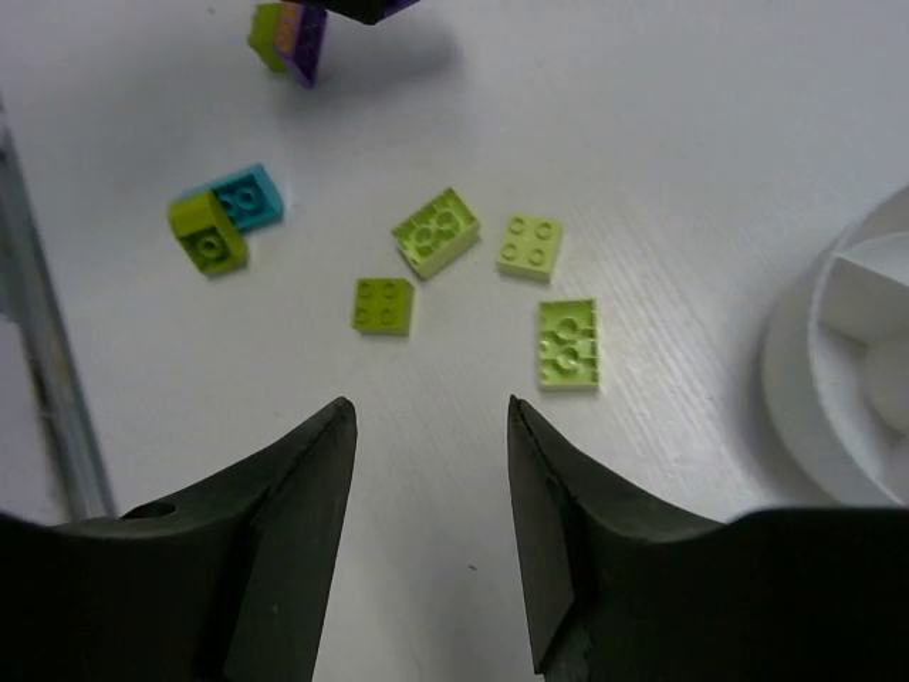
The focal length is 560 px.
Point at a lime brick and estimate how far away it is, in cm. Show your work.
Location: (570, 355)
Endpoints: (568, 301), (568, 388)
Size in the image = 388 - 301 = 87 px
True size ≈ 4.8 cm
Distance = focal length × true size / size in the image = 560 × 4.8 / 87 = 30.9 cm
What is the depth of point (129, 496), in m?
0.38
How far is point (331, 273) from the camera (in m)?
0.37
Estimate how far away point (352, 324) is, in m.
0.34
